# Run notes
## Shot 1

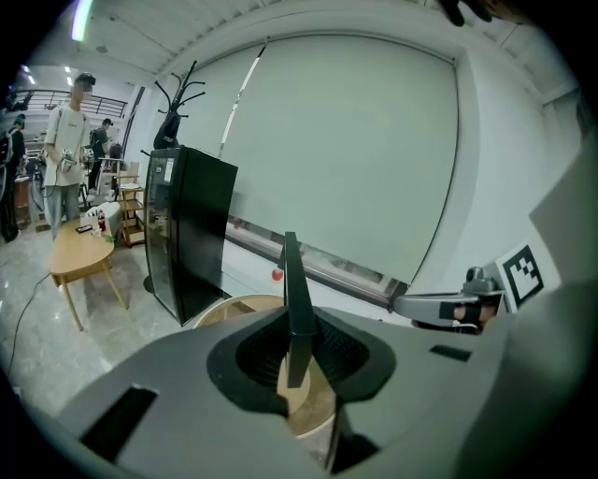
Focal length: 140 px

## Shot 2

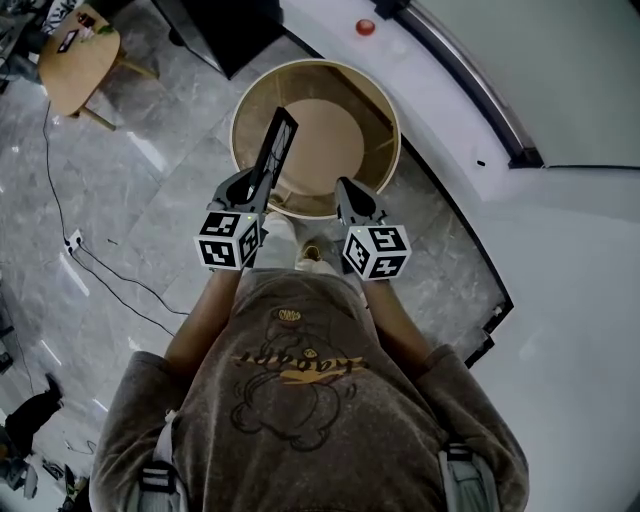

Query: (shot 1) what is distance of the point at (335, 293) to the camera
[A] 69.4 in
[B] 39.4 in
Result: [B] 39.4 in
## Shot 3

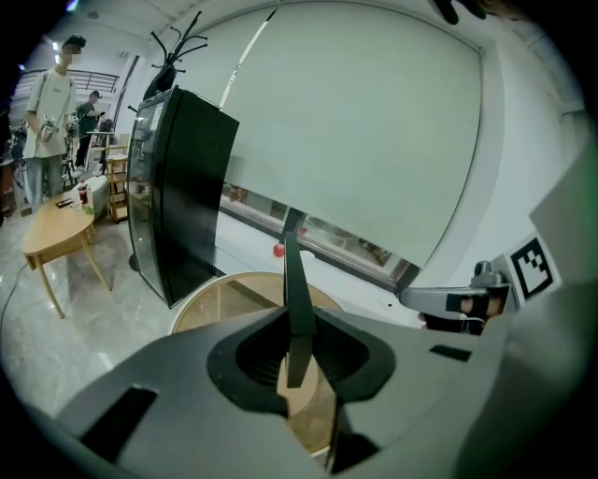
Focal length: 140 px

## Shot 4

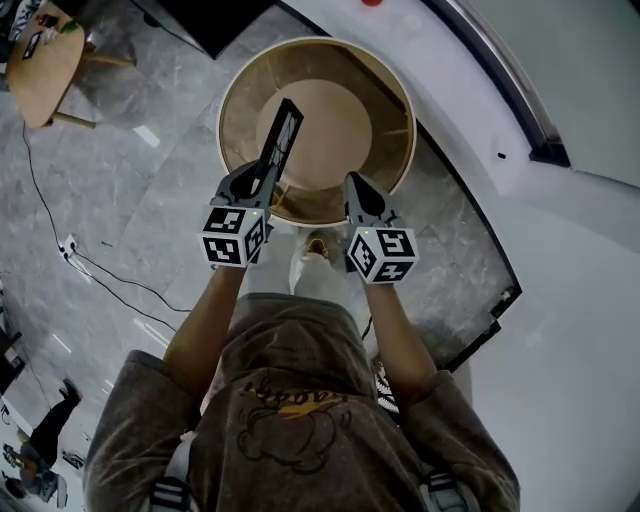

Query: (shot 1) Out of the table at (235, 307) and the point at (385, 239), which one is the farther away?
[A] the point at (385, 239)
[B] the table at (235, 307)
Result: [A] the point at (385, 239)
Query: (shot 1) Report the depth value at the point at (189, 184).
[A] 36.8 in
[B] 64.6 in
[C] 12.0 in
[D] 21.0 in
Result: [D] 21.0 in
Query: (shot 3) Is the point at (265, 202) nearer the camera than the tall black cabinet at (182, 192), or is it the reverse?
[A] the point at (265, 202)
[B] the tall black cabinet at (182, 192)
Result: [B] the tall black cabinet at (182, 192)
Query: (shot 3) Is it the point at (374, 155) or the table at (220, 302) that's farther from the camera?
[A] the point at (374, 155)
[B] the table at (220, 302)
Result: [A] the point at (374, 155)
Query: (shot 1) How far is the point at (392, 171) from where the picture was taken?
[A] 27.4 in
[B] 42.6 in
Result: [A] 27.4 in
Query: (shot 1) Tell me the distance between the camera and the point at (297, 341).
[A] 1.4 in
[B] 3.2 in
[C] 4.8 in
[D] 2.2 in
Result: [B] 3.2 in
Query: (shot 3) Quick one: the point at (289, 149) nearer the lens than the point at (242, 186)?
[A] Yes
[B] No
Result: [A] Yes
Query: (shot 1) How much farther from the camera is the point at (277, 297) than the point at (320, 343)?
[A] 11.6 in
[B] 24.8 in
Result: [B] 24.8 in
